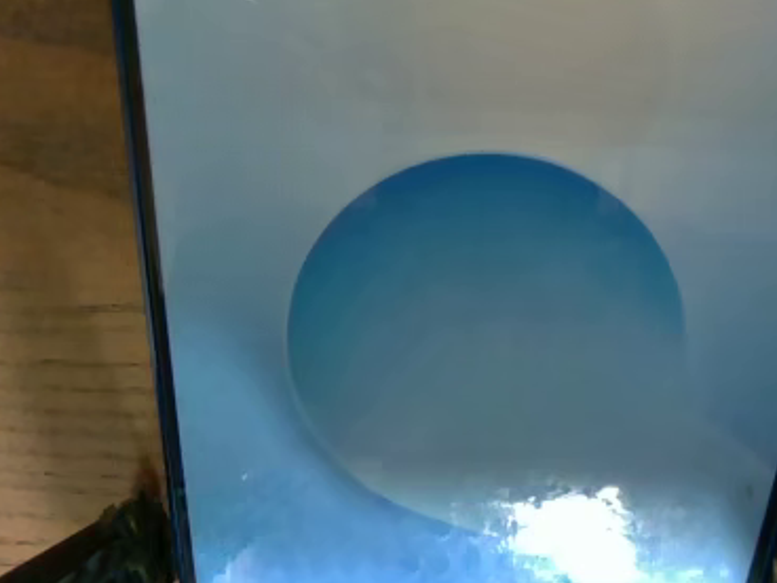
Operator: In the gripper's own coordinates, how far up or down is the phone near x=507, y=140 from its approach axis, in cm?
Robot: up: 5.7
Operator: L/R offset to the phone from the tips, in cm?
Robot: right: 0.6
